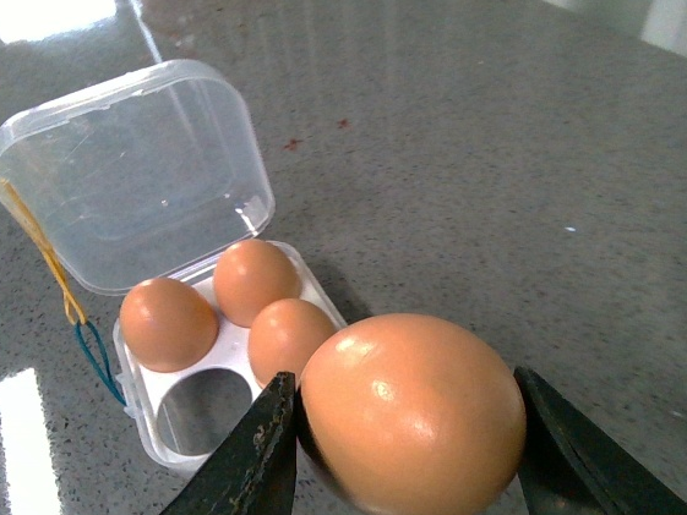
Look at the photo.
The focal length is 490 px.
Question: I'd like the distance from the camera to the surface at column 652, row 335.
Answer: roughly 24.1 cm

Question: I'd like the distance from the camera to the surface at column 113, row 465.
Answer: roughly 23.1 cm

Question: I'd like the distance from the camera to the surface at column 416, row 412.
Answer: roughly 7.9 cm

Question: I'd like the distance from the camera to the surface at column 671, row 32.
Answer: roughly 42.7 cm

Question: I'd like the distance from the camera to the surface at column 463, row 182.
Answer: roughly 34.2 cm

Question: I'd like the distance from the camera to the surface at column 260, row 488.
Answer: roughly 7.1 cm

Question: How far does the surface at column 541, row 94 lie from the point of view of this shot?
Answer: roughly 40.7 cm

